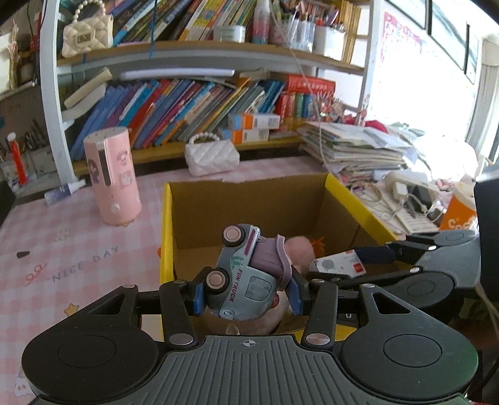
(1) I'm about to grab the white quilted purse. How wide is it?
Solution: 126 millimeters.
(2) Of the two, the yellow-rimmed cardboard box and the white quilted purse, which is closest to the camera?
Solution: The yellow-rimmed cardboard box.
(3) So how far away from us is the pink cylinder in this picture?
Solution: 329 millimeters.
